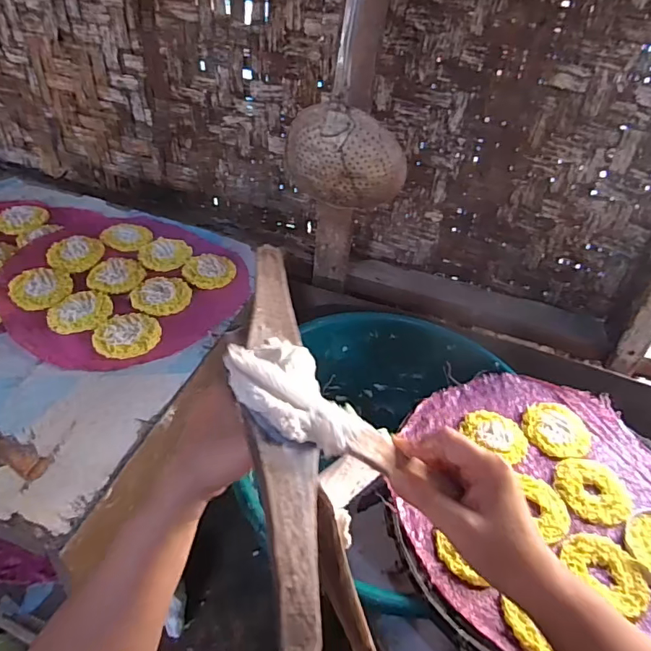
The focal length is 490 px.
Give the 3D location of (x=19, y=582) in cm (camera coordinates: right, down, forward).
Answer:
(-38.2, 31.7, 62.6)

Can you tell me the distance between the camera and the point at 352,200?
0.737 meters

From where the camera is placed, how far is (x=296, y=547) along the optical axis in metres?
0.277

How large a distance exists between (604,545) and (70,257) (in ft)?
2.545

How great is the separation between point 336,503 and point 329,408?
12.7cm

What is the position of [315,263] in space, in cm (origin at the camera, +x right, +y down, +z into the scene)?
(-2.0, -11.6, 88.2)

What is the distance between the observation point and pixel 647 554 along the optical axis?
1.778ft

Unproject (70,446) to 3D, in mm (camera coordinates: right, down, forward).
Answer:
(-266, 124, 511)

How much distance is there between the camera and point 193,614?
62.7 centimetres

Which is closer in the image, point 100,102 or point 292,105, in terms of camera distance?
point 292,105

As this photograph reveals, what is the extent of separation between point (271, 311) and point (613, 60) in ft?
2.081

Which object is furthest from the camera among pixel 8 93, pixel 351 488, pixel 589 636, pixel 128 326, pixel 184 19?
pixel 8 93

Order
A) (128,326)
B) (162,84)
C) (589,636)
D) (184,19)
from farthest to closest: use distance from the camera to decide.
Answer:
(162,84)
(184,19)
(128,326)
(589,636)

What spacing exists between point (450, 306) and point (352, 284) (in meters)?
0.190

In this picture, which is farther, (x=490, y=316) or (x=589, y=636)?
(x=490, y=316)

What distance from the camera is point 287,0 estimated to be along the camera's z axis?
72.9 centimetres

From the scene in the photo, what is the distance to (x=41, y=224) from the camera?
80.3 cm

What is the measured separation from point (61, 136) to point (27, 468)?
2.789ft

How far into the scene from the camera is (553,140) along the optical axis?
0.764m

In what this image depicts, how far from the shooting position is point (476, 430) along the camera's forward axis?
0.650m

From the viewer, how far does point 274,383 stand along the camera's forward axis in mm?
323

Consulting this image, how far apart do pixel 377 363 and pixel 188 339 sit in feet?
1.146

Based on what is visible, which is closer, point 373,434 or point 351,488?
point 373,434
